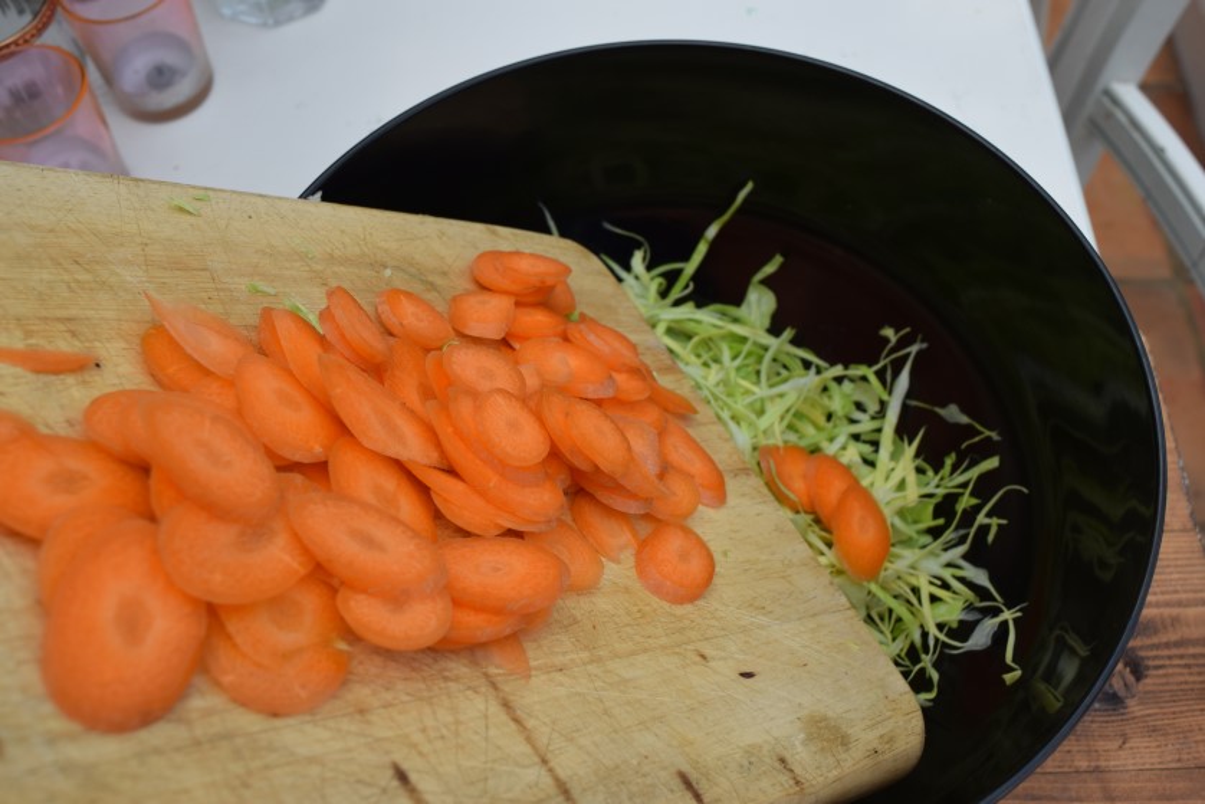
<question>Estimate the distance that separates the surface at (x=118, y=207) and the carrot slice located at (x=120, y=633). [meters]</question>
<answer>0.128</answer>
<question>From the camera, how far is the carrot slice located at (x=120, y=633), in meters?</question>
<answer>0.302</answer>
<question>Find the difference in distance from the camera, the surface at (x=345, y=190) versus the surface at (x=118, y=207). [meters]</question>
<answer>0.067</answer>
<question>Please report the distance between the lens and the surface at (x=726, y=512). [meters]</question>
<answer>0.425</answer>
<question>Checking: how far is the surface at (x=345, y=190) from the surface at (x=1067, y=563), in meters?</question>
<answer>0.245</answer>
<question>i need the depth for the surface at (x=1067, y=563)
[meters]</question>
<answer>0.416</answer>
